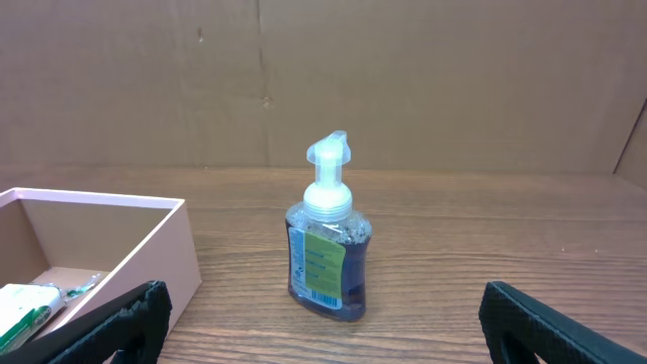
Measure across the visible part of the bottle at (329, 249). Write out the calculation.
Physical size: about 17.0 cm
Edge pixels: (329, 135), (329, 316)
Apparent size = 316 - 135 = 181 px
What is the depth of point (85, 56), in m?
0.555
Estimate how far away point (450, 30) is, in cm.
52.4
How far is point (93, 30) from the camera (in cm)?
53.8
